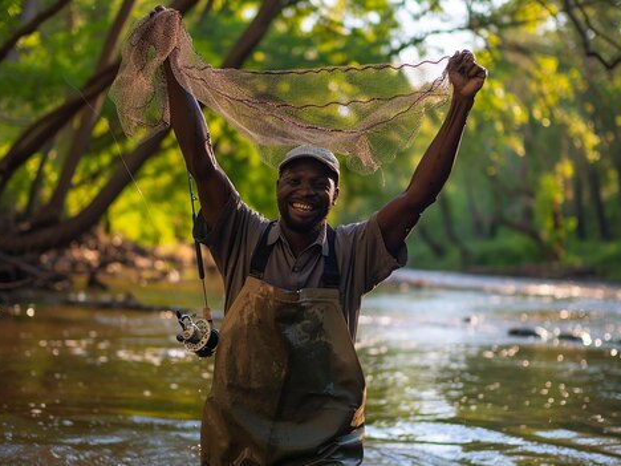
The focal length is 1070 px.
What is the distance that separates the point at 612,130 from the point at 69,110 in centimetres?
2656

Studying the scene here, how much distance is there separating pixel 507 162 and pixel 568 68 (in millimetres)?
28275

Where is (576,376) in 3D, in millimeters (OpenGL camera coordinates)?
(2475, -1333, -10008)

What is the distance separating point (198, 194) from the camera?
423 centimetres

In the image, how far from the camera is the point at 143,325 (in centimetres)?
1266

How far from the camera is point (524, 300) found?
2345 cm

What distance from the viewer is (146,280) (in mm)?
22651

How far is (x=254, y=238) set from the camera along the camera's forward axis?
4190mm

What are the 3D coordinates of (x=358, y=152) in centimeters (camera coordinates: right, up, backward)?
(21, 36, -473)

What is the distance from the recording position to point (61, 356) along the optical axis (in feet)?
30.8

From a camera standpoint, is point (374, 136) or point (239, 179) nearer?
point (374, 136)

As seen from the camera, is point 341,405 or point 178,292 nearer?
point 341,405

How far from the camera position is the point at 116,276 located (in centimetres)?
2324

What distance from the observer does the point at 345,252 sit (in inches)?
164

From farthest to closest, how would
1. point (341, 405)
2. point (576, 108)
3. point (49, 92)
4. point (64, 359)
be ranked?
point (576, 108) > point (49, 92) > point (64, 359) > point (341, 405)

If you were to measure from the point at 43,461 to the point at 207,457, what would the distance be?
5.91 feet

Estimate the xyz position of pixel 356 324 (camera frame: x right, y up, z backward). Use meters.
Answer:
(0.18, -0.36, -4.26)

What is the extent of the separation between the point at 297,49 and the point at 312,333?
57.2 ft

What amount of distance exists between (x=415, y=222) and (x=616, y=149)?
115 ft

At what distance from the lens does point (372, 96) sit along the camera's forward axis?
15.7 feet

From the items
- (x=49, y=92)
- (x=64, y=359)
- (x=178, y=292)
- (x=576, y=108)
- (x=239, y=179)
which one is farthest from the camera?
(x=576, y=108)

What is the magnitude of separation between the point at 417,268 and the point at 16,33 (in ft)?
153
